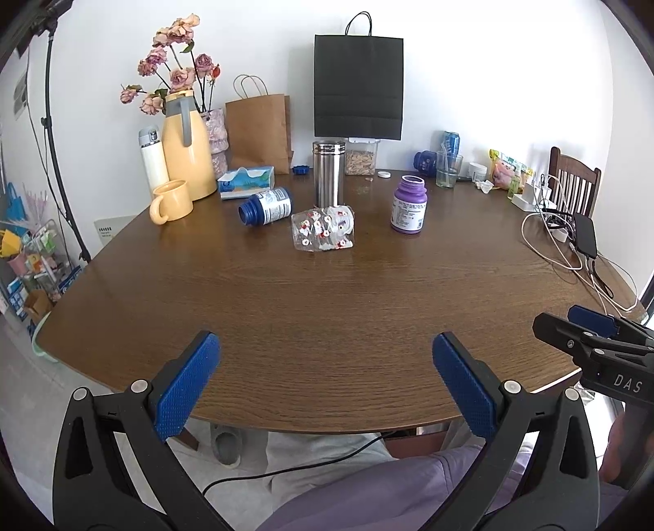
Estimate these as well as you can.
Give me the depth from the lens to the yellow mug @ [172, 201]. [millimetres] 482 mm
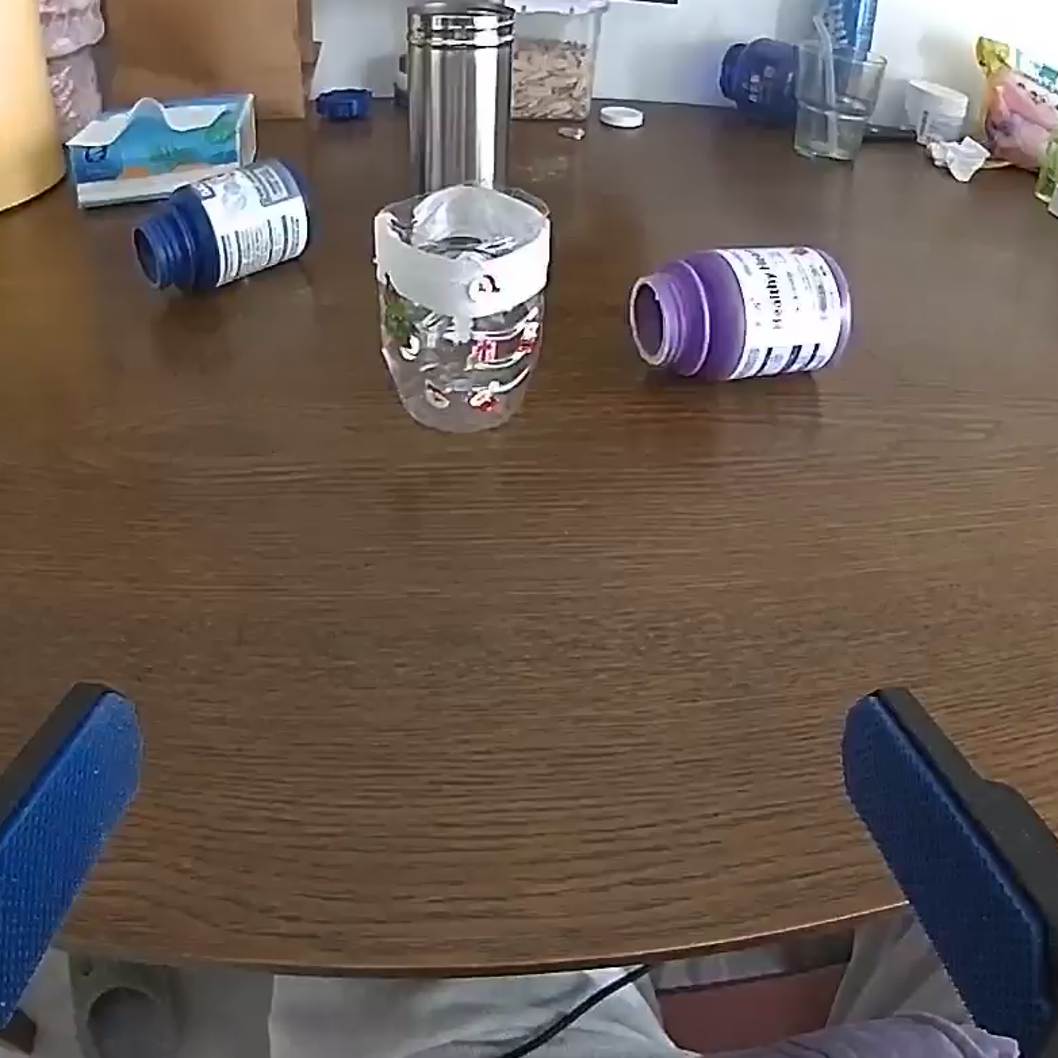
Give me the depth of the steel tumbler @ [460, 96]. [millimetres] 439 mm
